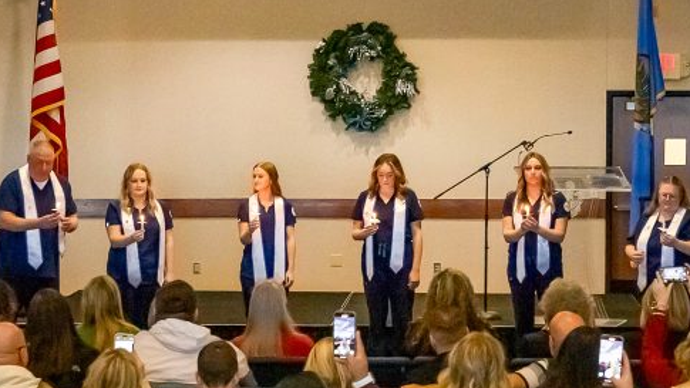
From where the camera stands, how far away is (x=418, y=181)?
11.7m

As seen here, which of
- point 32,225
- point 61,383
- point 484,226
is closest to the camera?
point 61,383

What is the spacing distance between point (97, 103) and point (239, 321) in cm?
300

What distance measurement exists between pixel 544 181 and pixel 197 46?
4202mm

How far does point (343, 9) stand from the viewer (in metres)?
11.6

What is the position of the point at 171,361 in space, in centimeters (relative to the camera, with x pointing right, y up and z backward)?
(-72, -70, -580)

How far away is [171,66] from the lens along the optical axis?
38.6ft

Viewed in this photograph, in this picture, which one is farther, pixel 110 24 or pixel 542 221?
pixel 110 24

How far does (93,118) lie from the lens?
11860 millimetres

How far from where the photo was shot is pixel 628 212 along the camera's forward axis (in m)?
11.6

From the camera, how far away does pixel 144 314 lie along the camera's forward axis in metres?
8.93

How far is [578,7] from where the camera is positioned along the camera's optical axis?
11.5 m

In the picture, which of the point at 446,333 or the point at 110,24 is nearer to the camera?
the point at 446,333

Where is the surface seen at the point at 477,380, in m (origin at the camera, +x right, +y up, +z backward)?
(0.44, -0.62, -4.59)

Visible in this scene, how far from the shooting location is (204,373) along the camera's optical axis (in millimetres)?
4766

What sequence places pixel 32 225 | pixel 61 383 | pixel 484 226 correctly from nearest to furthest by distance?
pixel 61 383 → pixel 32 225 → pixel 484 226

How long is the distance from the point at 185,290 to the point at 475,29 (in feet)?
20.0

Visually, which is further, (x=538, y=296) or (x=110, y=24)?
(x=110, y=24)

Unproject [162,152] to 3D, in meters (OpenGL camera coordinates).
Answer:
(-1.54, 0.35, -11.84)

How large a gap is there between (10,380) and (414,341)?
213cm

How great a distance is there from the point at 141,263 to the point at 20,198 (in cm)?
85

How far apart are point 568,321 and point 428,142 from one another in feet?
20.7

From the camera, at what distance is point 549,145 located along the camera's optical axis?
1165 centimetres
